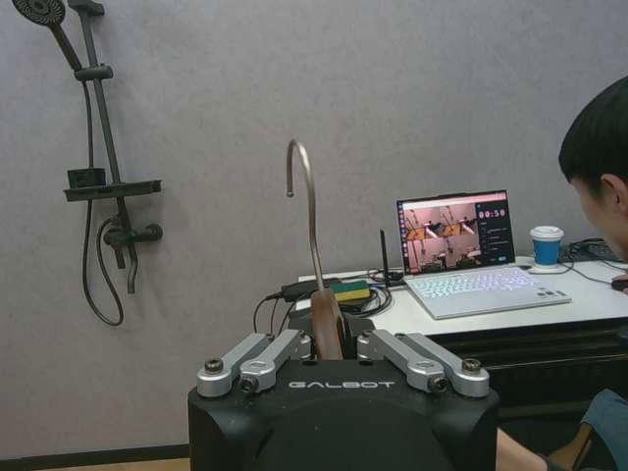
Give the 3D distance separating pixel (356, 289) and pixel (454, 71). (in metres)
~0.78 m.
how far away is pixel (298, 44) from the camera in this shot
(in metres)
~1.22 m.
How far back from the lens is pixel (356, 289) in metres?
~1.06 m.
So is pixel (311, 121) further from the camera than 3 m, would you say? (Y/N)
N.
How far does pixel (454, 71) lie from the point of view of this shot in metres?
~1.24 m.
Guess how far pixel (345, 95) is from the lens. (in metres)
~1.25 m.
